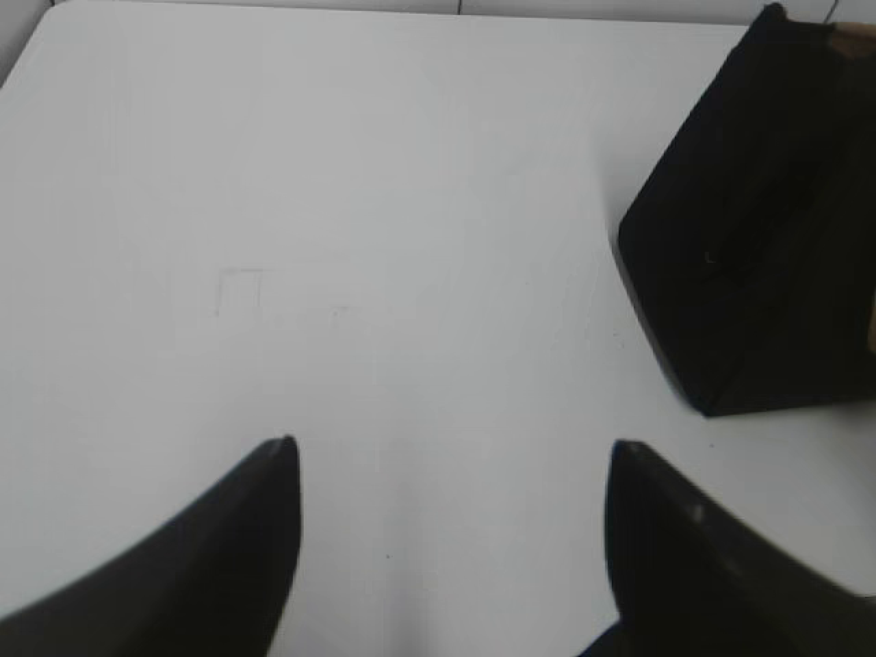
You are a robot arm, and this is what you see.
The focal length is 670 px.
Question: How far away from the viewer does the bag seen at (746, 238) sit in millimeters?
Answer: 300 mm

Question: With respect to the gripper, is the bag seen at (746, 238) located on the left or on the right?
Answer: right

